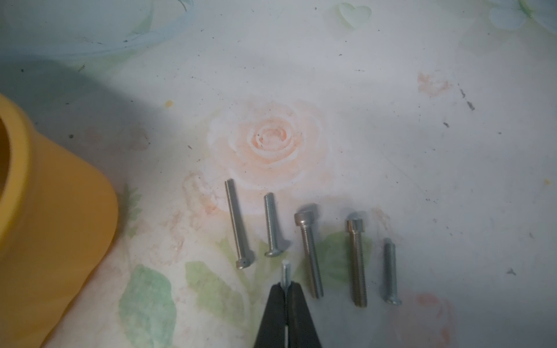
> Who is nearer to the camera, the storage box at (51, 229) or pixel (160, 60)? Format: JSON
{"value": "storage box at (51, 229)"}
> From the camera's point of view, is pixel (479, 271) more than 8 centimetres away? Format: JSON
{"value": true}
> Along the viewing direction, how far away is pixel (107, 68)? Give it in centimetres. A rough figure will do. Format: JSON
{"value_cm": 17}
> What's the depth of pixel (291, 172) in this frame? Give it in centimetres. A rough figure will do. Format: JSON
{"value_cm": 15}
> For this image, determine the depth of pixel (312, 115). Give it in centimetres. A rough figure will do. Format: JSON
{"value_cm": 16}
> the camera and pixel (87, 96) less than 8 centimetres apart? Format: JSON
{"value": false}
